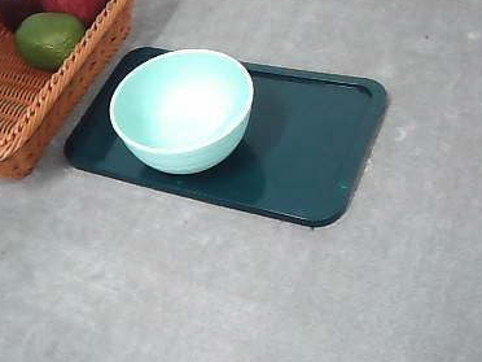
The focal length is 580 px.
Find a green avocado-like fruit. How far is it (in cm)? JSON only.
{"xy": [51, 40], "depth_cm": 56.4}
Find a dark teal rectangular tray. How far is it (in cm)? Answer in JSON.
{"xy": [309, 143], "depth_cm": 50.3}
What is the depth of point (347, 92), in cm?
52.5
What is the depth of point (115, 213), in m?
0.508
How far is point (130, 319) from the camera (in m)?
0.447
